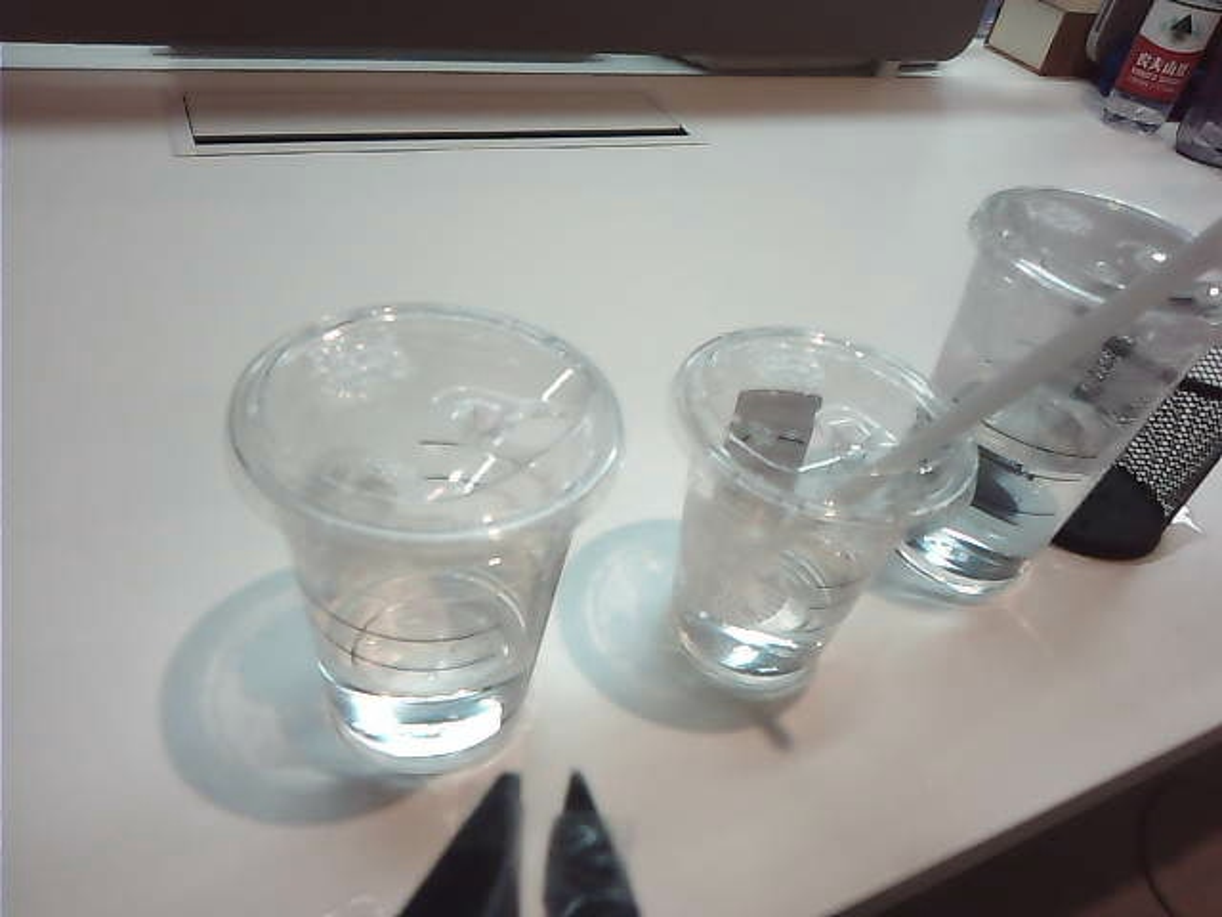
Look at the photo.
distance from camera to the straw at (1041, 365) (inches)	8.8
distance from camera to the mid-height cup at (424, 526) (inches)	7.6
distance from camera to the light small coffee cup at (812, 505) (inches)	9.4
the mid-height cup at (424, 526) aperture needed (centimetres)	8.7
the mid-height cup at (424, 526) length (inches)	4.9
